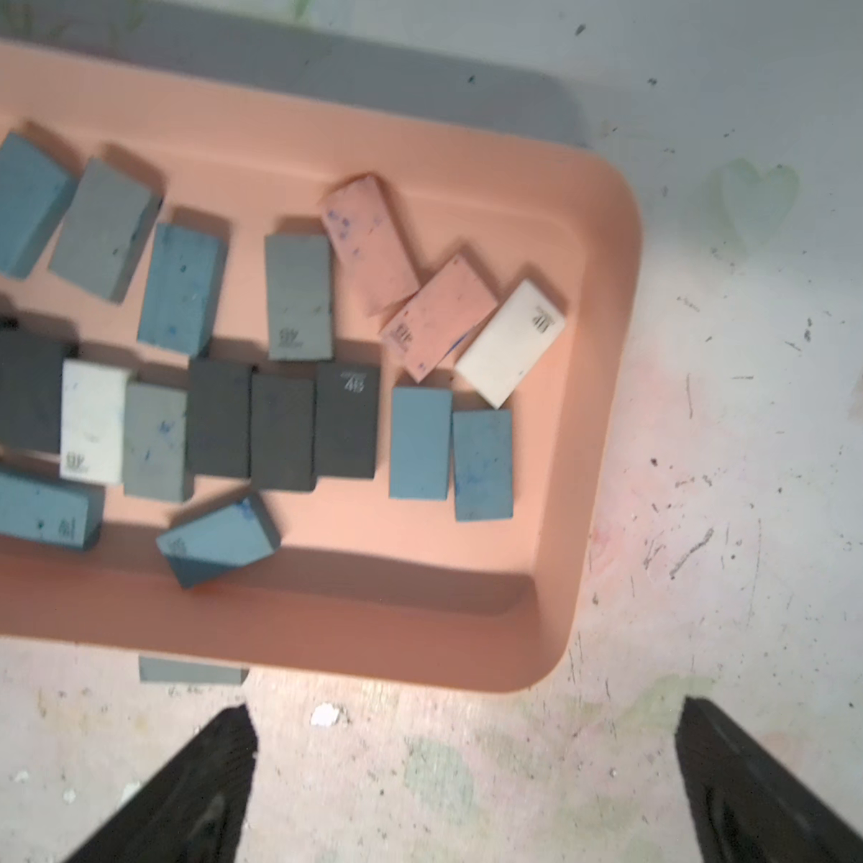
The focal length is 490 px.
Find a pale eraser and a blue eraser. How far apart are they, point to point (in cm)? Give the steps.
Pale eraser: pixel (521, 331), depth ≈ 20.0 cm
Blue eraser: pixel (23, 195), depth ≈ 18.5 cm
Gap in the image plane ≈ 19.8 cm
Depth gap = 20.0 − 18.5 = 1.5 cm
Straight-line distance = √(gap in the image plane² + depth gap²) = √(19.8² + 1.5²) = 19.9 cm
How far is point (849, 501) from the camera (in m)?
0.230
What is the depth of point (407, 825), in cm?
24.6
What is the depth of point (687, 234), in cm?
20.9
